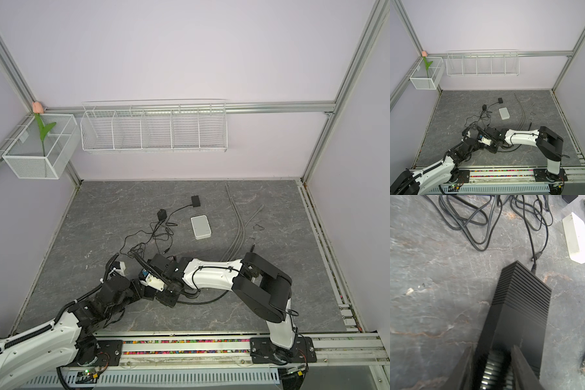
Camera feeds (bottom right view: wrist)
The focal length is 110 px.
The distance between the camera and the thin power lead near column 534, row 267 comes out to 16.9 centimeters.
The distance from the camera to the switch near column 520, row 296 is 11.1 centimeters.
The depth of pixel column 497, row 359 is 8.7 centimeters.
A string stretched from the switch near column 520, row 296 to the thin power lead near column 534, row 267 would measure 8.1 centimeters.
From the camera, pixel column 469, row 231 is more distant than pixel column 517, row 342 by 3.1 centimeters.
